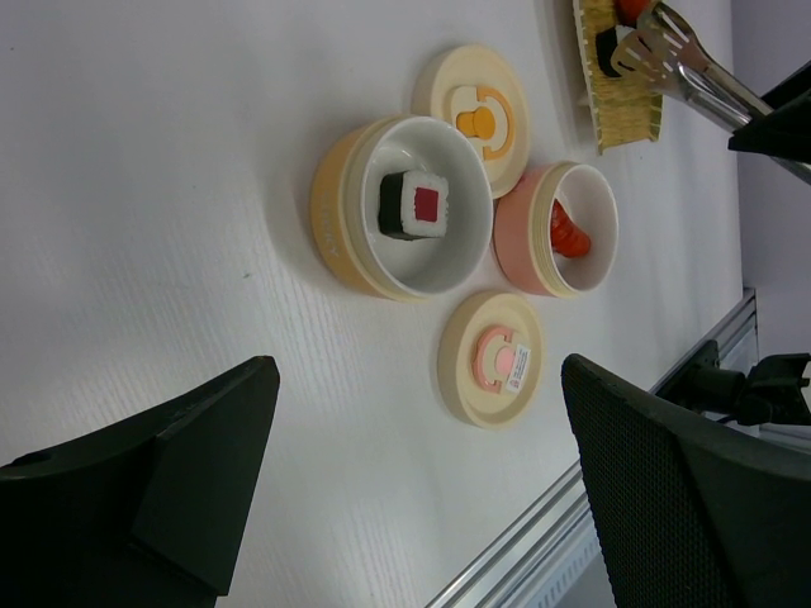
- What left-right shift would put the TCP in line with the sushi roll @ (412, 214) in cm? Just the number. Positive means right.
= -0.2
- Report the distance the sushi roll @ (412, 214) lies ahead of the fingertips along the gripper's heading. Use cm. Just the number.
= 16.3
